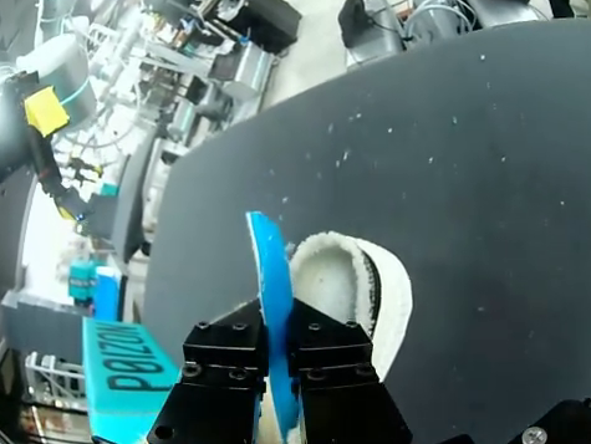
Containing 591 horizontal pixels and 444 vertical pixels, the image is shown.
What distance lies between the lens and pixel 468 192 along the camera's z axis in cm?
13.8

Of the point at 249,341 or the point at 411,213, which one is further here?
the point at 411,213

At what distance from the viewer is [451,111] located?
0.498ft

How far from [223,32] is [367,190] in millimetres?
2273

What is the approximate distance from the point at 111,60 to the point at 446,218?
189.5cm

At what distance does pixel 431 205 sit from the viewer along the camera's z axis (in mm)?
155

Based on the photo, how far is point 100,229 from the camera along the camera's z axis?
1.668 m

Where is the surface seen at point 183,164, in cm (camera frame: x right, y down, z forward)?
(-25.1, -12.7, 54.4)

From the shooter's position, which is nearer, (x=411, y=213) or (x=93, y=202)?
(x=411, y=213)

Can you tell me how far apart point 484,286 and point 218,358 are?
0.140 meters

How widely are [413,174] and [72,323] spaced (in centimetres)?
183.7

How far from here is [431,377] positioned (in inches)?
4.94

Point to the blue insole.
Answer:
(270, 275)

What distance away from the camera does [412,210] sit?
165 mm

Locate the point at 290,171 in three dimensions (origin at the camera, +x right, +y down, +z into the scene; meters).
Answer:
(-0.005, -0.052, 0.264)

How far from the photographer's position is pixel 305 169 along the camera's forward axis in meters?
0.248

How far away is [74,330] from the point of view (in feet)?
3.571
